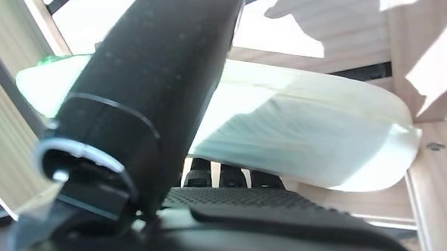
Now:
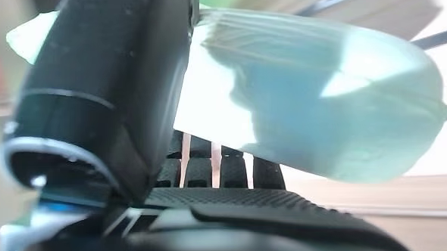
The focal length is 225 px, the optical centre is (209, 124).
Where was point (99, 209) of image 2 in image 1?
on the gripper
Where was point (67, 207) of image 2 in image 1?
moved
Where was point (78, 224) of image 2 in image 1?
on the gripper
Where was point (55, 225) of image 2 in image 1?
moved
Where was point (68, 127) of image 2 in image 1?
on the gripper
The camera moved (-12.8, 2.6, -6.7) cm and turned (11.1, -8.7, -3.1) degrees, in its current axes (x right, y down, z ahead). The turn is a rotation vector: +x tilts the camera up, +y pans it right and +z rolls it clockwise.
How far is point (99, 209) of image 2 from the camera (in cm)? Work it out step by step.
Match in image 1: it moves with the camera, so can't triangulate
Depth ≈ 4.9 cm
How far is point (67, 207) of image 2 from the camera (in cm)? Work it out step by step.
Match in image 1: it moved, so can't triangulate
Depth ≈ 4.9 cm
